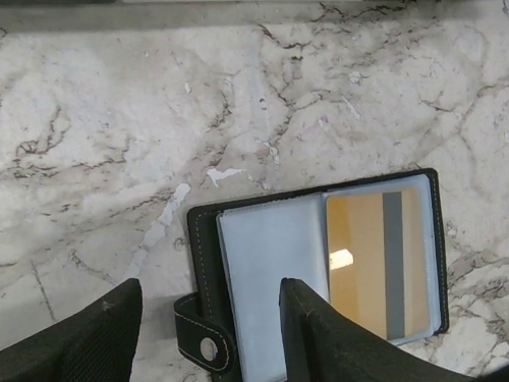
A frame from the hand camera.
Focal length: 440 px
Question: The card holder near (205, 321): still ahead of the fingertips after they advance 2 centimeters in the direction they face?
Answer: nope

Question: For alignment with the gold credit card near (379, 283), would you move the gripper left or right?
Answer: right

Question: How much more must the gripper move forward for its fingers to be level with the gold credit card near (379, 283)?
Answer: about 5.5 centimeters

